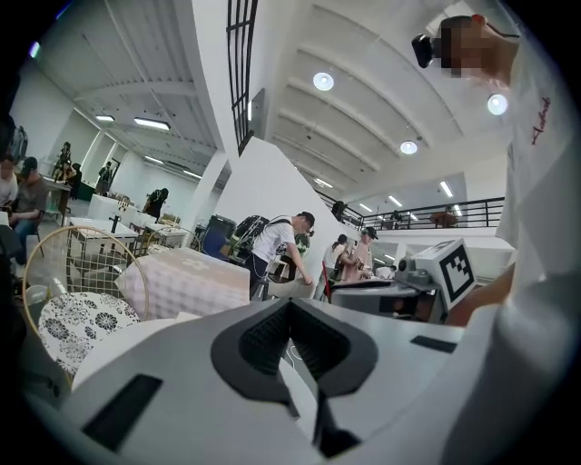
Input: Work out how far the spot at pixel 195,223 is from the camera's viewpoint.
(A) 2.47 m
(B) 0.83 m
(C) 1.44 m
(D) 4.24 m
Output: A
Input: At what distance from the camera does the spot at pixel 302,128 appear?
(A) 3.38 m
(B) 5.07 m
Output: B
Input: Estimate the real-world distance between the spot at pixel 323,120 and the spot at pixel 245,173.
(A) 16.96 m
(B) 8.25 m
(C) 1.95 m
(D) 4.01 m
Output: D
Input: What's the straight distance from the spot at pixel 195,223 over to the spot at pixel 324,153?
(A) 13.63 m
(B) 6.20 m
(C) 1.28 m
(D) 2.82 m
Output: B
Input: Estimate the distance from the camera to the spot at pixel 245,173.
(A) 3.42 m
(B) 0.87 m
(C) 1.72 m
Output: A
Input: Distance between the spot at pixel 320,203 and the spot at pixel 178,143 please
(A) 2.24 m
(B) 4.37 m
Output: B
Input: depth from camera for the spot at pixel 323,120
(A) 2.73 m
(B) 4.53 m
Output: B
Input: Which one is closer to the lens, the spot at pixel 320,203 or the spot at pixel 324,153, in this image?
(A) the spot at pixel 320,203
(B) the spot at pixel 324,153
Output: A
